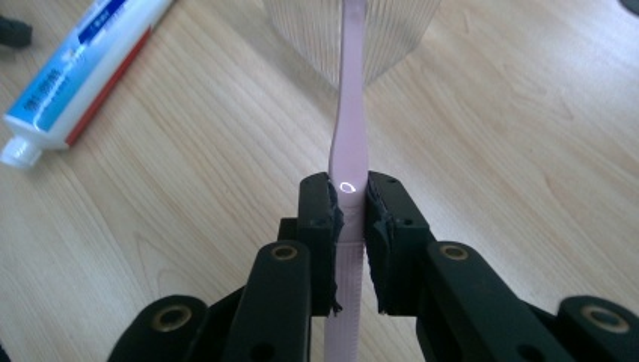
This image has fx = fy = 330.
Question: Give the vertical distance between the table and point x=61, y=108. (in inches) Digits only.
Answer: 1.1

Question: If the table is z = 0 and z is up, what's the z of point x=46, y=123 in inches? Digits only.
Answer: 1.2

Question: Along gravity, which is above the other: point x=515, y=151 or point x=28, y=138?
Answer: point x=28, y=138

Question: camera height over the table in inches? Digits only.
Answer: 8.5

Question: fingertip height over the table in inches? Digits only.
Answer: 4.2

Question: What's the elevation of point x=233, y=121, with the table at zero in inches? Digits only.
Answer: 0.0

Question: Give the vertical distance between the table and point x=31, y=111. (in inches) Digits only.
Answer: 1.3

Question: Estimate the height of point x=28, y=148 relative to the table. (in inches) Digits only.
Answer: 0.9

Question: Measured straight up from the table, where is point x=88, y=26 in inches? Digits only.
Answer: 1.1

